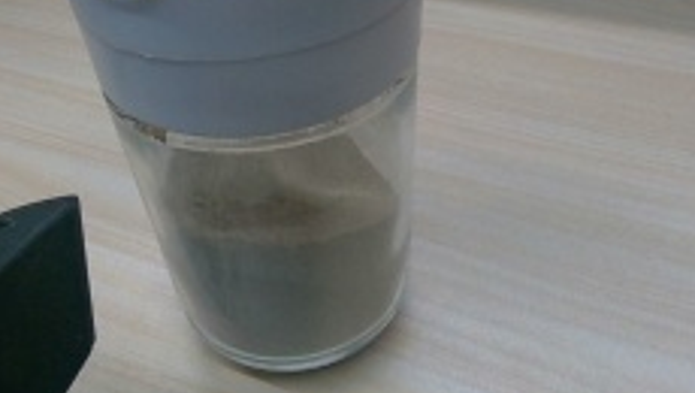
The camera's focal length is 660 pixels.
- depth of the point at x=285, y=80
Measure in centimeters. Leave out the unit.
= 8.2
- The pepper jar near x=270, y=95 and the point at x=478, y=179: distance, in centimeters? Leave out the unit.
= 10.9
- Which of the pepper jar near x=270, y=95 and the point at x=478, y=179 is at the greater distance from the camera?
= point at x=478, y=179
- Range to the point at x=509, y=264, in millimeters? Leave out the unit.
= 160
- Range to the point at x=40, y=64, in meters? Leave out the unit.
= 0.233
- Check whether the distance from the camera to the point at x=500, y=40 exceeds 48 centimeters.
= no
